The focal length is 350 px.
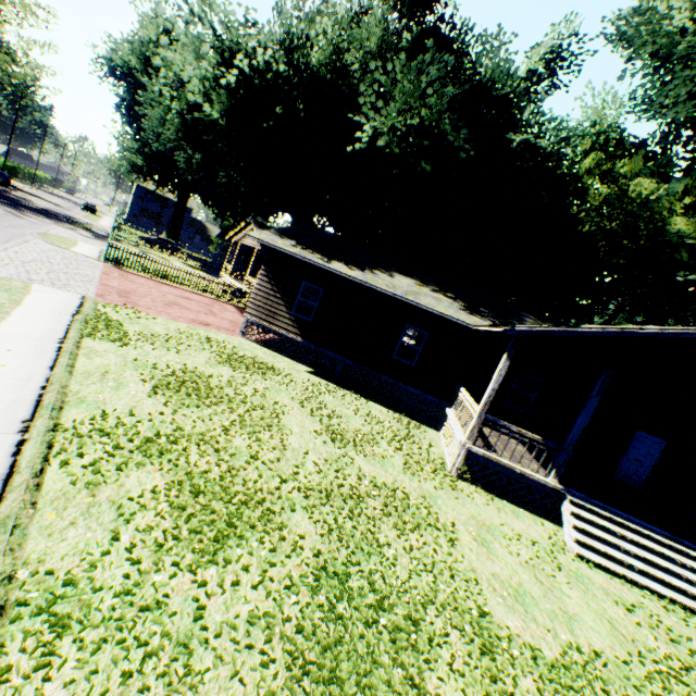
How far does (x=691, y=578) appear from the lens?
841 centimetres

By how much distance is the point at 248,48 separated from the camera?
48.9ft

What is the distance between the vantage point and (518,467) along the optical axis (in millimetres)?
9812

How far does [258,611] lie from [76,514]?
2472mm

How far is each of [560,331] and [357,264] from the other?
9145mm

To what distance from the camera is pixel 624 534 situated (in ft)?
29.1

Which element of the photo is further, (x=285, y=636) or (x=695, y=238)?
(x=695, y=238)

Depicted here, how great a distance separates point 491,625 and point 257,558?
3559mm

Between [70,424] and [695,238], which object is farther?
[695,238]

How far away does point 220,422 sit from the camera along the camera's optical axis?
779 centimetres

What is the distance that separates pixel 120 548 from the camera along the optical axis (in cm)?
394

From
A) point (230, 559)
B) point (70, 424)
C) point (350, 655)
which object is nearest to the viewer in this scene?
point (350, 655)

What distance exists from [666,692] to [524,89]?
23432 millimetres

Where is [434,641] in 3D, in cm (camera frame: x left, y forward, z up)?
(-112, 450, -379)

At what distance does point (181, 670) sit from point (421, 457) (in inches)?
333

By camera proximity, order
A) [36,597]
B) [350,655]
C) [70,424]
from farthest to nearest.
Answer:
[70,424] > [350,655] > [36,597]

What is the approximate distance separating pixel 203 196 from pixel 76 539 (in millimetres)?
63486

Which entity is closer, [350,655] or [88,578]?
[88,578]

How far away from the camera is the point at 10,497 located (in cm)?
396

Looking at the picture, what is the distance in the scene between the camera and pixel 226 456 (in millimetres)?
6637

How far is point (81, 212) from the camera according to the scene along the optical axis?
5278 cm

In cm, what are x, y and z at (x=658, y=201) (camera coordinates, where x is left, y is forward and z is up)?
(-1925, 2158, 907)

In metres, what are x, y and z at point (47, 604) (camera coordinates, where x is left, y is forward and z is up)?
(2.72, 3.15, -2.32)
